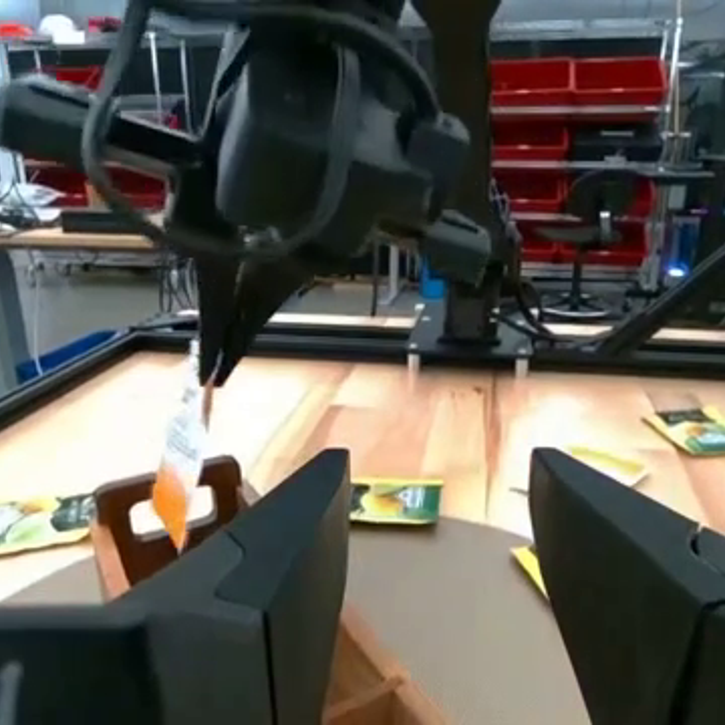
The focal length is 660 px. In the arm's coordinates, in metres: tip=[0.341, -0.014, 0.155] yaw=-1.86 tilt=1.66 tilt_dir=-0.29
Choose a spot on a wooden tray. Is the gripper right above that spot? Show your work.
Wooden tray: pixel (375, 695)
Where the gripper would land: below the image
Offset right in the image ≈ -0.009 m
Offset up in the image ≈ 0.072 m
Image right, in the arm's axes = (cos(yaw), sin(yaw)) = (cos(-1.86), sin(-1.86)) = (-0.285, -0.958)
Image up, in the arm's axes = (-sin(yaw), cos(yaw)) = (0.958, -0.285)
Move = offset right * image right + offset up * image up = -0.009 * (-0.285, -0.958) + 0.072 * (0.958, -0.285) = (0.072, -0.012) m
Target = tip + move = (0.341, -0.014) + (0.072, -0.012) = (0.413, -0.026) m
Distance to move = sqrt(0.072^2 + (-0.012)^2) = 0.073 m
Lined up (within 0.02 m)? 0.073 >= 0.02, so no
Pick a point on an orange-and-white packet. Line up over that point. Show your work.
Orange-and-white packet: pixel (188, 423)
Where the gripper would land: below the image
Offset right in the image ≈ -0.091 m
Offset up in the image ≈ 0.160 m
Image right, in the arm's axes = (cos(yaw), sin(yaw)) = (cos(-1.86), sin(-1.86)) = (-0.285, -0.958)
Image up, in the arm's axes = (-sin(yaw), cos(yaw)) = (0.958, -0.285)
Move = offset right * image right + offset up * image up = -0.091 * (-0.285, -0.958) + 0.160 * (0.958, -0.285) = (0.179, 0.042) m
Target = tip + move = (0.341, -0.014) + (0.179, 0.042) = (0.520, 0.028) m
Distance to move = sqrt(0.179^2 + 0.042^2) = 0.184 m
Already lined up (within 0.02 m)? 0.184 >= 0.02, so no
